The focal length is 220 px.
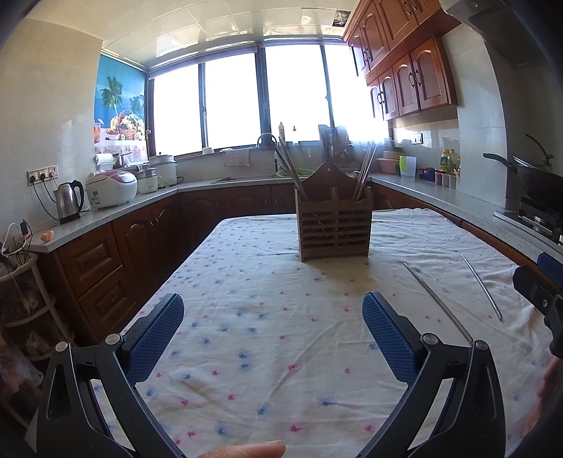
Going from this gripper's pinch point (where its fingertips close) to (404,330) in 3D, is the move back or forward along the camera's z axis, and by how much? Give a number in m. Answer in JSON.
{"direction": "back", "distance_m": 0.062}

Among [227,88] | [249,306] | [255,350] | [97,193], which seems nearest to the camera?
[255,350]

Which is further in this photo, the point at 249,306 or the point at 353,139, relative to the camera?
the point at 353,139

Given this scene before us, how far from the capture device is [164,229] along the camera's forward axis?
136.6cm

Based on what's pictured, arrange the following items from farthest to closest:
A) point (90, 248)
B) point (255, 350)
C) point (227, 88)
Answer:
point (227, 88), point (90, 248), point (255, 350)

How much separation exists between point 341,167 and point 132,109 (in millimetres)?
2178

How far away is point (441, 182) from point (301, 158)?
1.221m

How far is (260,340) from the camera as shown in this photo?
22.9 cm

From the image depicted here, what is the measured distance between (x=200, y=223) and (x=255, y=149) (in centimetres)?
84.8

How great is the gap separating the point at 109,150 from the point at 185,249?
3.863ft

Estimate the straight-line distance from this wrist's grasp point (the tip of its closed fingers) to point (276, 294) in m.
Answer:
0.195

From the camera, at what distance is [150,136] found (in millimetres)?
2039

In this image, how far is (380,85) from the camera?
4.477ft

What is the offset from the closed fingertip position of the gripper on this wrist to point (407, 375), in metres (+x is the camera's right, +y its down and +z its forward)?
(0.050, 0.018, -0.076)

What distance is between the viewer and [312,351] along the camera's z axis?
0.207 metres

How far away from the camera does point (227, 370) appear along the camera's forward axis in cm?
18.7

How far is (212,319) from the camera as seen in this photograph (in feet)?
0.878

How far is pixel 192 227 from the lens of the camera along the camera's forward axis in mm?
1612

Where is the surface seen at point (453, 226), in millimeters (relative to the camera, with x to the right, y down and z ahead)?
(577, -15, 504)

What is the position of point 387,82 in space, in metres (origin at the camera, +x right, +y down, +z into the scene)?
(0.932, -1.181, 1.239)

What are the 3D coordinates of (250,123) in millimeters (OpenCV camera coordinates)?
(-212, -1098, 2013)

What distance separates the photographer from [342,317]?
9.89 inches

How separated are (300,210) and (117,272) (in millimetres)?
995

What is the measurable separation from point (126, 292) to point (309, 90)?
89.87 inches

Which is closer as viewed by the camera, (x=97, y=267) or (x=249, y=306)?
(x=249, y=306)

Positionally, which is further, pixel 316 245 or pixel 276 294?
pixel 316 245

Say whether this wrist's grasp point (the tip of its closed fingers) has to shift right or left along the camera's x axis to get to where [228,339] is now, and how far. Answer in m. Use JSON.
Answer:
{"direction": "left", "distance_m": 0.050}
